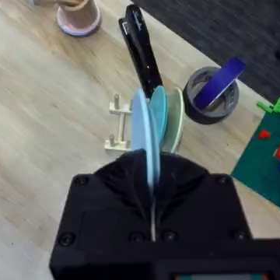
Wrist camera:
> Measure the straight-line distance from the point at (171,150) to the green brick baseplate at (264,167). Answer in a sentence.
It comes to 20.7 cm.
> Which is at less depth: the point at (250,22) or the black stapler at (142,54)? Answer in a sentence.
The black stapler at (142,54) is nearer.
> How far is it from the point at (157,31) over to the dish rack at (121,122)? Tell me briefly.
Best guess: 20.1 cm.
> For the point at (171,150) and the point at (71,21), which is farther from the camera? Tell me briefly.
Probably the point at (71,21).
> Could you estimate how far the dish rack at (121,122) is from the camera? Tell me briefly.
50.3 cm.
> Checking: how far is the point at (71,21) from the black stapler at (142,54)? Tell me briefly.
Around 14.8 cm, point to point.
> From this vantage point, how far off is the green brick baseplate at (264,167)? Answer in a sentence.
I'd say 50.6 cm.
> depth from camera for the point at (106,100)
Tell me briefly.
Estimated at 51.9 cm.
